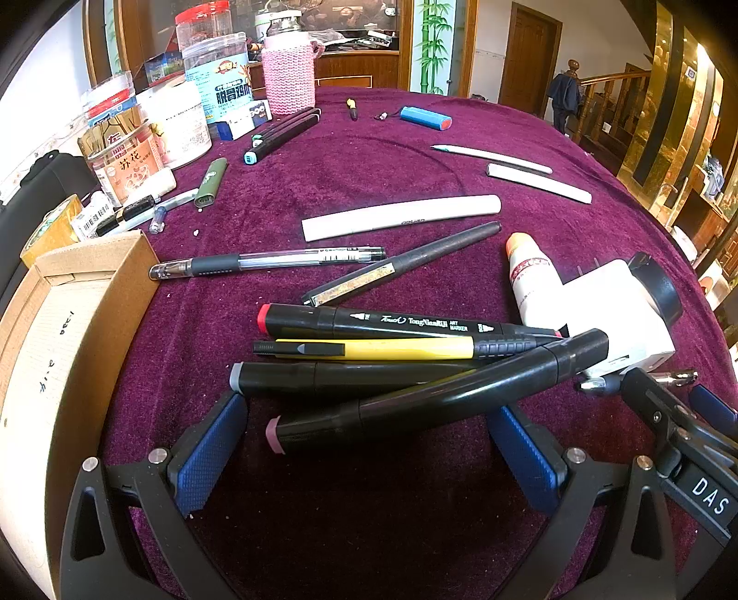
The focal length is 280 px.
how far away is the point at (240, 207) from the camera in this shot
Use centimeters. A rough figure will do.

around 20 cm

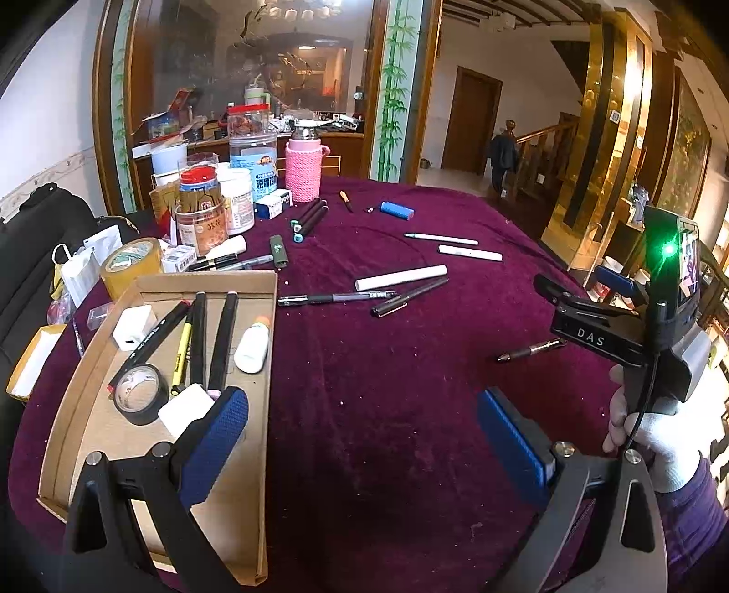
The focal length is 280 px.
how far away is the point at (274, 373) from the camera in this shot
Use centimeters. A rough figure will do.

around 25 cm

